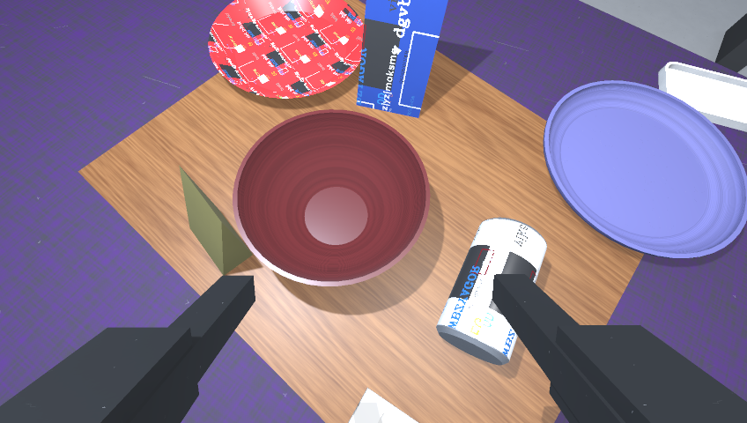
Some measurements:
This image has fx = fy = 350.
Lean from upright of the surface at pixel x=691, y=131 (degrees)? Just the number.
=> 63
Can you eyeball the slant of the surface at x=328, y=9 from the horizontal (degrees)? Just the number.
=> 38
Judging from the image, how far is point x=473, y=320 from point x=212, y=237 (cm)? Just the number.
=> 24.0
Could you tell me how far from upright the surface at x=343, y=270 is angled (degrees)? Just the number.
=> 39
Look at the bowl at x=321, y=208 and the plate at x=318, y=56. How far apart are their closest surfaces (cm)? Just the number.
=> 7.2
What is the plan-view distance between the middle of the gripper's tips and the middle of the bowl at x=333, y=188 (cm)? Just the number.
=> 12.0
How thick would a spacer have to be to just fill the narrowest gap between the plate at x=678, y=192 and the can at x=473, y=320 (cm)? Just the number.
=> 7.1
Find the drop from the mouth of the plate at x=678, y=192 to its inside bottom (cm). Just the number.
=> 1.9
